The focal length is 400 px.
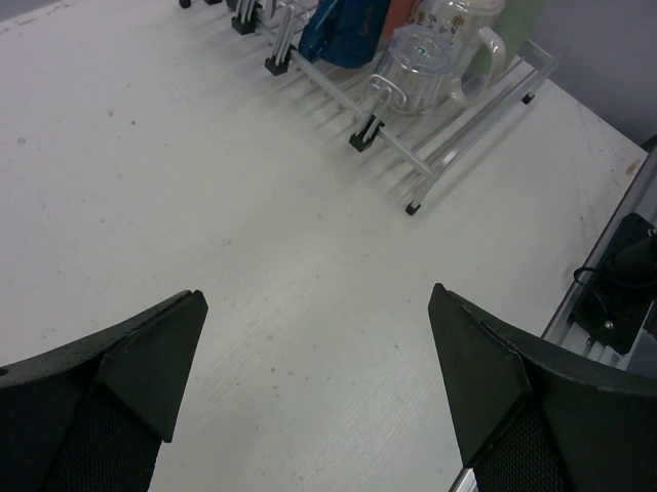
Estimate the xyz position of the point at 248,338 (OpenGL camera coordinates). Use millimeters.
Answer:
(-80, -84, -374)

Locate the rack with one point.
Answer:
(396, 138)

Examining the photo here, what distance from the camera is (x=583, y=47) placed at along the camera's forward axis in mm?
620

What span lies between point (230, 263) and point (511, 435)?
0.339 metres

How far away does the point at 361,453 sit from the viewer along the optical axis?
0.355 m

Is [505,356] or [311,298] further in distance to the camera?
[311,298]

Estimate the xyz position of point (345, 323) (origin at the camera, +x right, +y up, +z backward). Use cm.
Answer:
(1.1, -7.4, -40.0)

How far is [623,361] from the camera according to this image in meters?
0.447

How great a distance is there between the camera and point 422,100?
0.409 m

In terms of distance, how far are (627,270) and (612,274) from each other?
0.78 inches

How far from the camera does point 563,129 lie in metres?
0.593

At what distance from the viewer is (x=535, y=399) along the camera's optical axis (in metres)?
0.087

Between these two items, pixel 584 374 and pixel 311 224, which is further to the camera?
pixel 311 224

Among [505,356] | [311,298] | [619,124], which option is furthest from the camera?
[619,124]

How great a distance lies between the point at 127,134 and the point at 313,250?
241mm

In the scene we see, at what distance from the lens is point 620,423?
0.061 metres

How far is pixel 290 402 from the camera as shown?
0.359 meters

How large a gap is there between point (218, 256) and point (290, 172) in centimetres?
13.0
